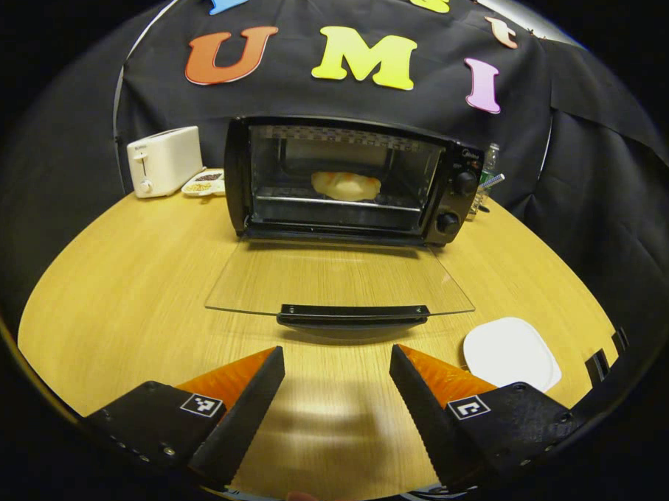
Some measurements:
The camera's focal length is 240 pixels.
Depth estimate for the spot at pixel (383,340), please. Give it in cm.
It's 21.6 centimetres away.
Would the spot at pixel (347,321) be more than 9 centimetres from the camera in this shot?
yep
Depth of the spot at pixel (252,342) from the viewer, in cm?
Around 19.9 centimetres.
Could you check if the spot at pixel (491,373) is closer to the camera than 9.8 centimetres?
nope
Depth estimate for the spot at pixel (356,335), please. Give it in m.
That's 0.207 metres.
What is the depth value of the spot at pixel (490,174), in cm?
It's about 52.1 centimetres away.
